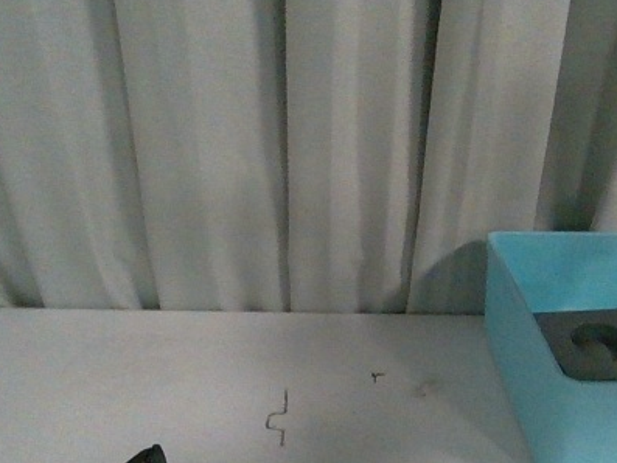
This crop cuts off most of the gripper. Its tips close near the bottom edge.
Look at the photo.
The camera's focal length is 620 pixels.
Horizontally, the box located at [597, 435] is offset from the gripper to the right.
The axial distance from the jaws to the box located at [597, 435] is 9 inches.
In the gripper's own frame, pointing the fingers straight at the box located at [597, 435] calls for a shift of 6 inches to the right and 8 inches down.
